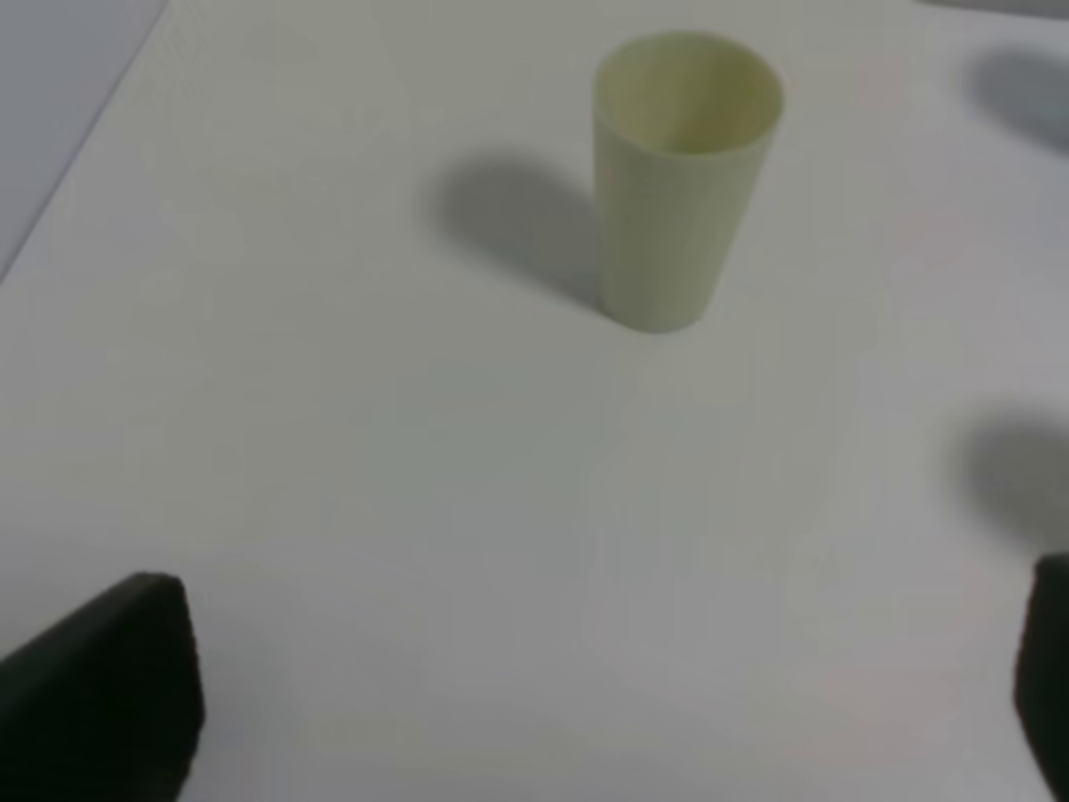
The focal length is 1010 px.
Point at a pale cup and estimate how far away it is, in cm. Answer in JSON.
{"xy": [680, 176], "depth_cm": 32.0}
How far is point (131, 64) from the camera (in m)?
0.53
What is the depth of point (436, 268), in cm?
43.5
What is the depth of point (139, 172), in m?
0.47
